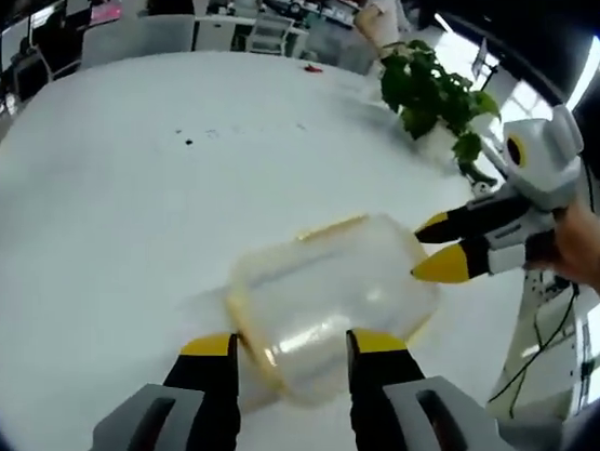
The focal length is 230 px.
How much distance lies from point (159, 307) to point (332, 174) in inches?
11.53

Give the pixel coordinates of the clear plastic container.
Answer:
(324,296)

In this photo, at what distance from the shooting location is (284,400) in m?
0.15

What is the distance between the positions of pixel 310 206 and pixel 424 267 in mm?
164

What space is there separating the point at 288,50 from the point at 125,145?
9.389 feet

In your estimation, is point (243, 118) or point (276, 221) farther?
point (243, 118)

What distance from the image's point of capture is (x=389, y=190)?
381 millimetres

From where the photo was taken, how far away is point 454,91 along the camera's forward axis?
1.303 ft

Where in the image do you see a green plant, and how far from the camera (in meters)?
(432, 91), 0.398 meters

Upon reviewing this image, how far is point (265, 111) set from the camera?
1.331ft

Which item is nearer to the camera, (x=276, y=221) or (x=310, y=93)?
(x=276, y=221)

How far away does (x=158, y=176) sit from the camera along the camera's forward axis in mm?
237

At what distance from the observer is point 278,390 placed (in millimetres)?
155

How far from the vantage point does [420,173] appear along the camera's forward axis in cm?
48.1

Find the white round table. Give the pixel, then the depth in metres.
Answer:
(103, 206), 0.188 metres

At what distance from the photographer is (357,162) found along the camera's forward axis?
397 mm

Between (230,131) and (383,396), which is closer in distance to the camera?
(383,396)

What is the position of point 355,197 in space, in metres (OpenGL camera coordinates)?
(0.082, 0.042, -0.334)

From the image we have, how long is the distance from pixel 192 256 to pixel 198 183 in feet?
0.32

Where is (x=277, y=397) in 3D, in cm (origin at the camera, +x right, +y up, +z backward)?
(-1.8, -14.3, -15.2)
